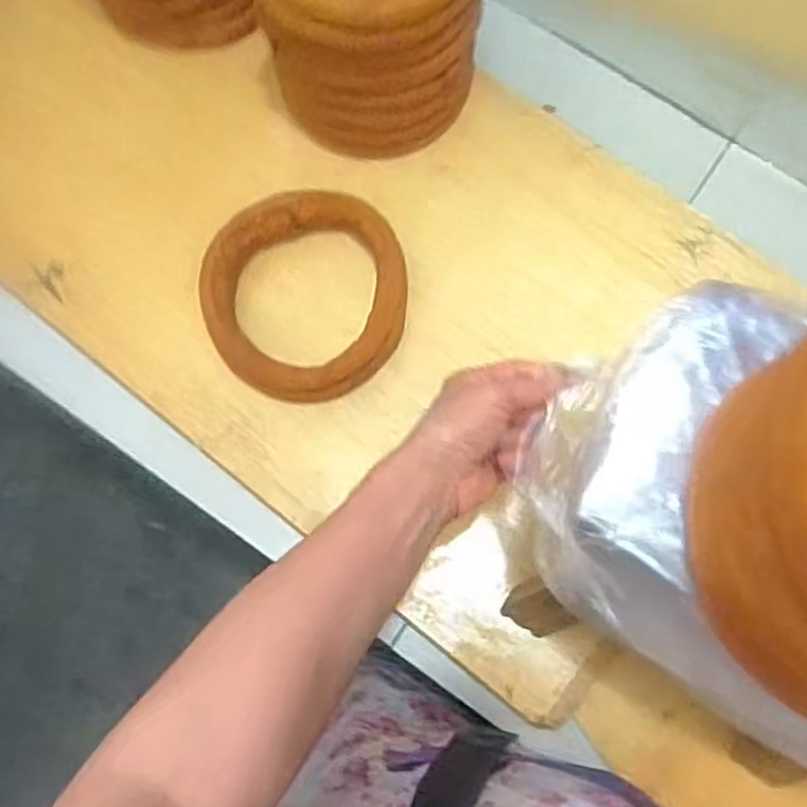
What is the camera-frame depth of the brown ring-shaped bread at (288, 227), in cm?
60.4
